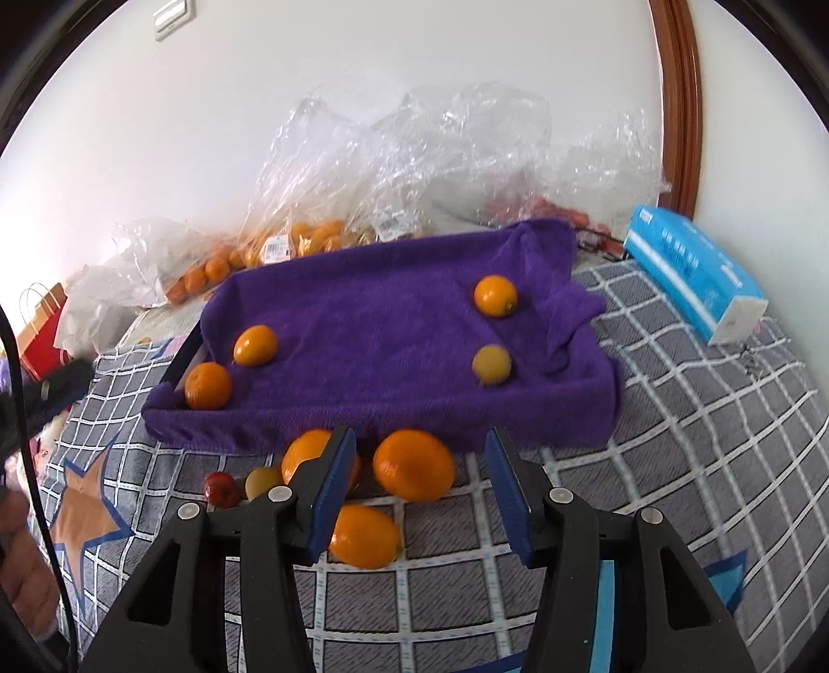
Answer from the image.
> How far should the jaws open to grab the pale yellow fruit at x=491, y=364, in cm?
The width of the pale yellow fruit at x=491, y=364 is 2.5cm.
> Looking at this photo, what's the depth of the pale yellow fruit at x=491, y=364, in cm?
Measured from the camera, the pale yellow fruit at x=491, y=364 is 19.2cm away.
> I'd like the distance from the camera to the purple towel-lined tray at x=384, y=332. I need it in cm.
The distance between the lens and the purple towel-lined tray at x=384, y=332 is 25.3cm.
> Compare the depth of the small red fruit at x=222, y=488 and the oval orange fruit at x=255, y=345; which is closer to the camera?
Weighing the small red fruit at x=222, y=488 against the oval orange fruit at x=255, y=345 for camera distance, the nearer is the small red fruit.
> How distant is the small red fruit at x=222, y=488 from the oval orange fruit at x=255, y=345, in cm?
The direct distance between the oval orange fruit at x=255, y=345 and the small red fruit at x=222, y=488 works out to 11.7cm.
